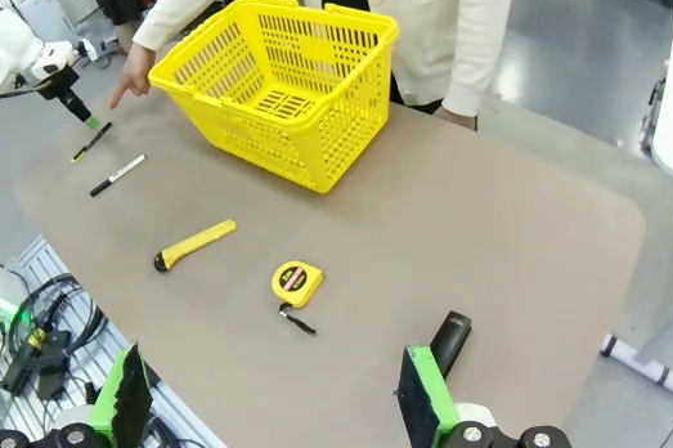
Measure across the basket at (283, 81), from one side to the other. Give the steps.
Real span ~ 27.6 cm
Edge pixels: (240, 157), (309, 9)
Span in pixels = sqrt((309 - 240)**2 + (157 - 9)**2) = 163 px
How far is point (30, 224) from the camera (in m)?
2.43
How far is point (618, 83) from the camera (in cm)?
177.1
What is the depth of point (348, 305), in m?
0.60
